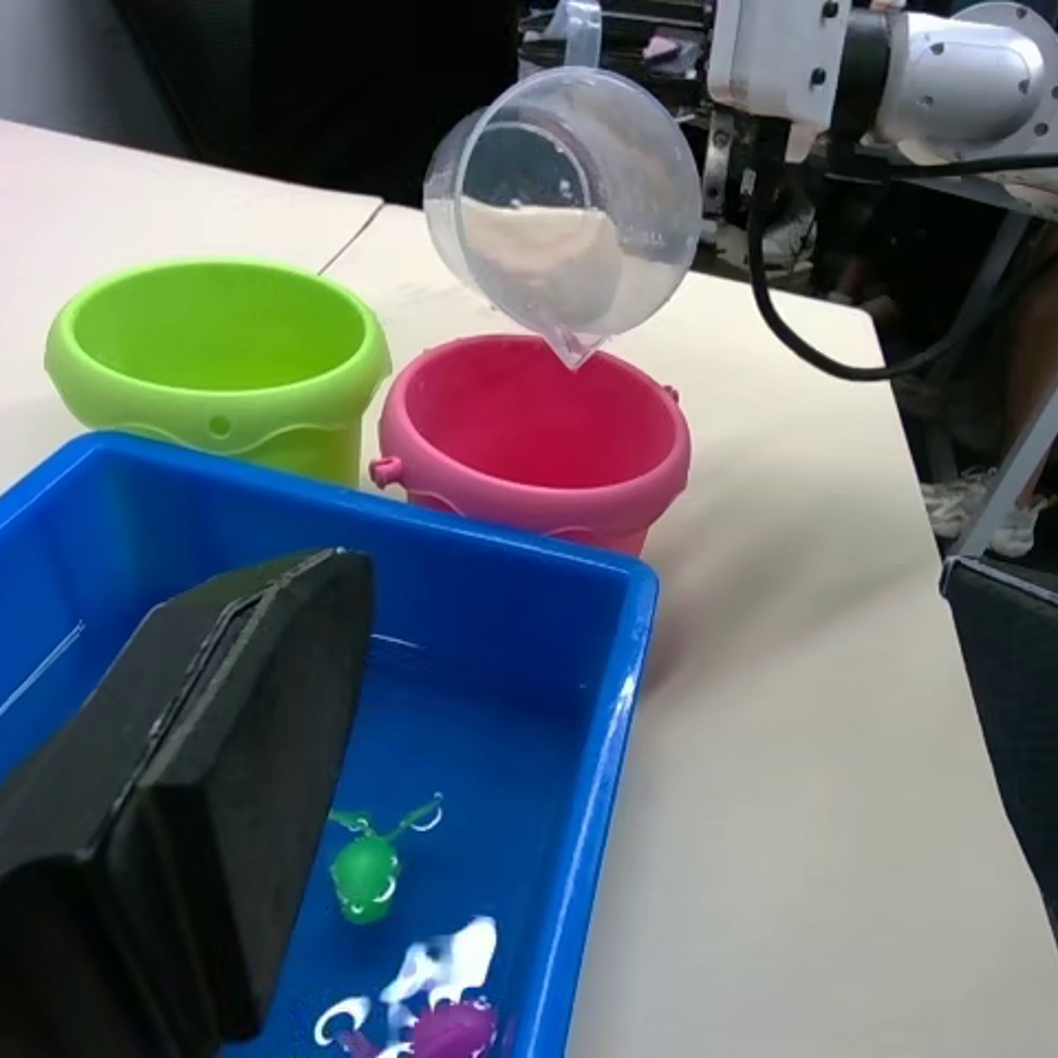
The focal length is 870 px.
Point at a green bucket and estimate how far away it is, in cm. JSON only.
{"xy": [214, 358], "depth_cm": 34.2}
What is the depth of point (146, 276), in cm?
31.6
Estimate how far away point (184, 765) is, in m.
0.055
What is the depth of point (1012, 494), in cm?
128.1
